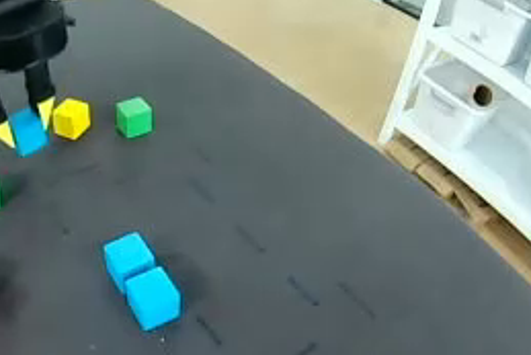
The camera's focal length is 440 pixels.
Input: Tell me if the blue cube near (152, 292) is wider than 2 cm. Return a boolean.
Output: true
Input: Which sits further from the lens, the green cube near (134, 111) or the blue cube near (152, 292)?
Output: the green cube
